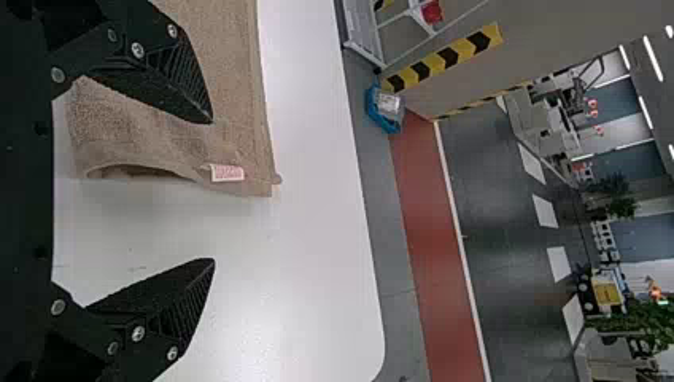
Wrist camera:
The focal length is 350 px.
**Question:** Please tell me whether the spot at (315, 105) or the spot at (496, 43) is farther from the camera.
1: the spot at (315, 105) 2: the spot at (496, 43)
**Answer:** 2

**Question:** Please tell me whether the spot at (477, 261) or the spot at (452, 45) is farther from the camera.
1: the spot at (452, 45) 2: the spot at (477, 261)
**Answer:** 2

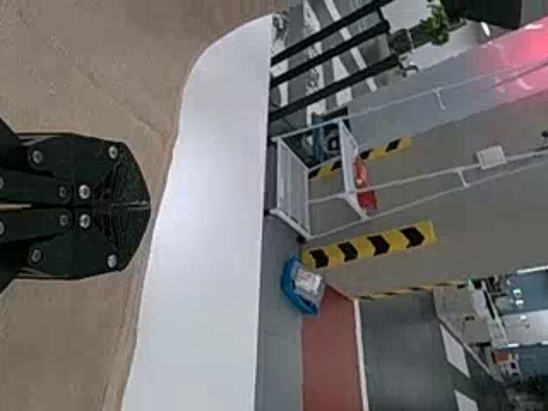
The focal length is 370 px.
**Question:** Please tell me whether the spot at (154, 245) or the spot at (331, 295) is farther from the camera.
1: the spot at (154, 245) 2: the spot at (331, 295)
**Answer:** 2

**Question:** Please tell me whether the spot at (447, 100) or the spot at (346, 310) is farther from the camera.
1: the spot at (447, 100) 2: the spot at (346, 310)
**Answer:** 2

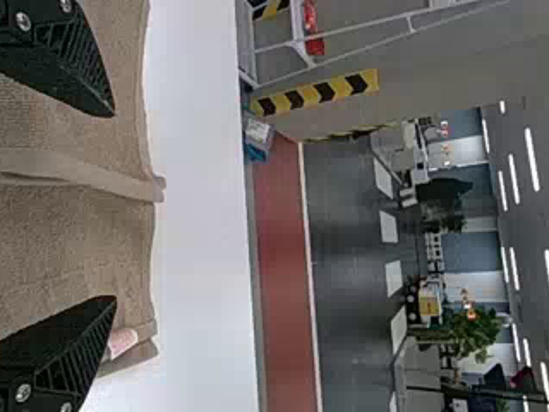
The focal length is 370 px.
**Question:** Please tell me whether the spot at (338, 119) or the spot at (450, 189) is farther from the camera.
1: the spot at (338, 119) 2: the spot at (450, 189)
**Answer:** 2

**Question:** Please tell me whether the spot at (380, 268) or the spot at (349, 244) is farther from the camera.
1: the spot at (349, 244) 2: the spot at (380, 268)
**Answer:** 2

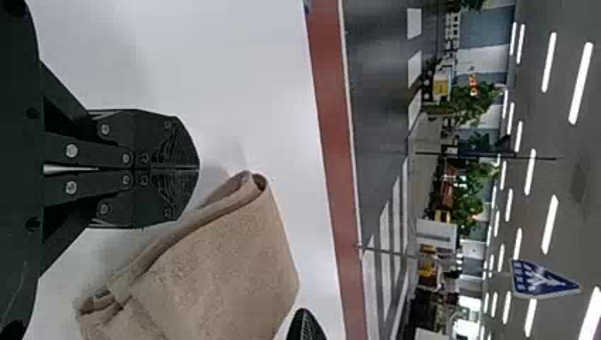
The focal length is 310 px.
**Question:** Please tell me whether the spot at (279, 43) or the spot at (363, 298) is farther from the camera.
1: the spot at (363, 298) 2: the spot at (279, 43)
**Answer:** 1

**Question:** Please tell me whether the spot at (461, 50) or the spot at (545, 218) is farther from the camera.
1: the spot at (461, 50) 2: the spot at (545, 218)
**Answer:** 1

